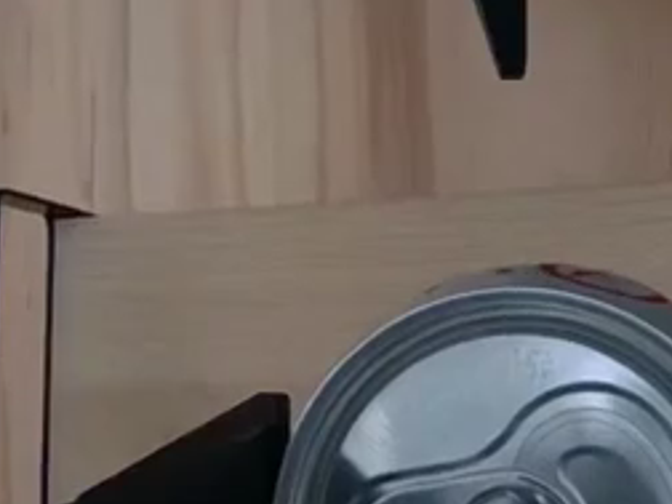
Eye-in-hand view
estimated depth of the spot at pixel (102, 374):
25.0 cm
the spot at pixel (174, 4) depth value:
43.2 cm
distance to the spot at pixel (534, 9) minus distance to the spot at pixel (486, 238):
15.3 cm
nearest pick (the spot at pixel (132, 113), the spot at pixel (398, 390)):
the spot at pixel (398, 390)
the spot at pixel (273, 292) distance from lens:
23.9 cm
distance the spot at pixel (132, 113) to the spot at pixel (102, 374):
20.9 cm
